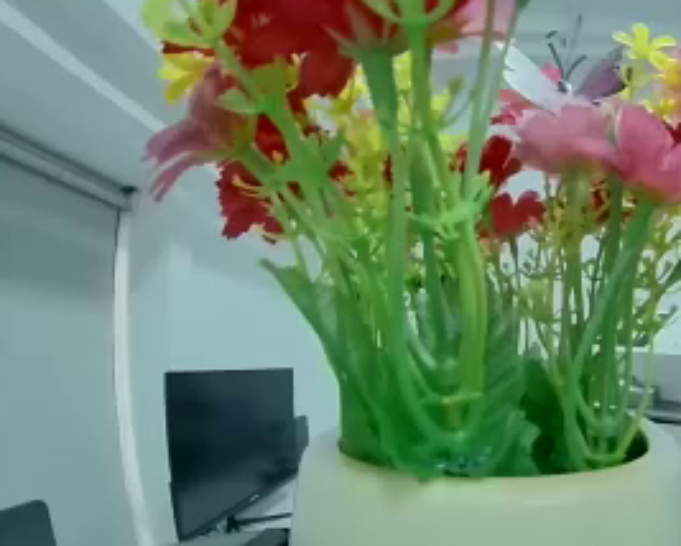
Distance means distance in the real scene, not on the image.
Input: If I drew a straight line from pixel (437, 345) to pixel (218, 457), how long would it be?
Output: 1012 mm.
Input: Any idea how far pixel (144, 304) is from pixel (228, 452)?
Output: 510 mm.
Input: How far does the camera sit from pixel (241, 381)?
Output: 1070 mm.
